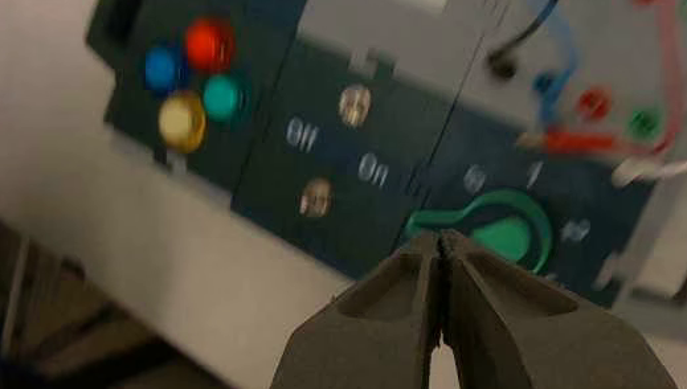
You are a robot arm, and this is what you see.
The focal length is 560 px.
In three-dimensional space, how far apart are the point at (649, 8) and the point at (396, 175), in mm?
138 mm.
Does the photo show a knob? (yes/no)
Yes.
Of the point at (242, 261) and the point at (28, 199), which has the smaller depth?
The point at (242, 261).
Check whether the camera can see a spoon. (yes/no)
No.
